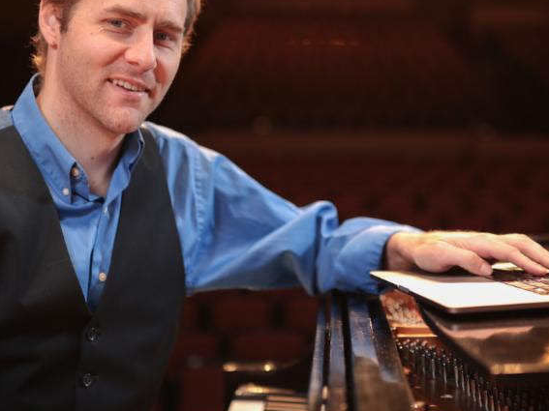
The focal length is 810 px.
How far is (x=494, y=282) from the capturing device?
103 centimetres

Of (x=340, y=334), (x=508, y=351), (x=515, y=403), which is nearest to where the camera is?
(x=508, y=351)

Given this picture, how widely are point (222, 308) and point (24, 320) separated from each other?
2.39m

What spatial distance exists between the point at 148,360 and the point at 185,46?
0.51 m

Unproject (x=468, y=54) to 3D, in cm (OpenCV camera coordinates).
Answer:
(290, -226, 1188)

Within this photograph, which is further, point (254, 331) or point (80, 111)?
point (254, 331)

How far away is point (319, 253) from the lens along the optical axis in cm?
136

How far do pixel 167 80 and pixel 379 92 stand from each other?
8426mm

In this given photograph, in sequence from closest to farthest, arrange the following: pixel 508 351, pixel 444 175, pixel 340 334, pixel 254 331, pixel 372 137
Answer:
1. pixel 508 351
2. pixel 340 334
3. pixel 254 331
4. pixel 444 175
5. pixel 372 137

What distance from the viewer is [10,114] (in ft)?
3.95

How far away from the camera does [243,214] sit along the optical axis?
1.44 meters

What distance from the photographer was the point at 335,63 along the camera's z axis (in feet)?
34.7

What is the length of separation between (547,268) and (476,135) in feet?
23.5

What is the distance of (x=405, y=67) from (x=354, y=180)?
485cm

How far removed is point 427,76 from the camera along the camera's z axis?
9812 millimetres

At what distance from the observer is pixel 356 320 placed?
3.52 feet

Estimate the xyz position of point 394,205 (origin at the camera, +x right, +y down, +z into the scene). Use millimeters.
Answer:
(736, -1, 4914)

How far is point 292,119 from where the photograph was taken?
336 inches

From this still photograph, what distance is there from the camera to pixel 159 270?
1.24 meters

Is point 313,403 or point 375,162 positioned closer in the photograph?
point 313,403

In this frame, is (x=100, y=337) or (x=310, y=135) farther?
(x=310, y=135)

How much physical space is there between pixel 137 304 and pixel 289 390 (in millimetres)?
396

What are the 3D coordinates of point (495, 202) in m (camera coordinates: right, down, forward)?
(1.41, -0.02, 5.09)
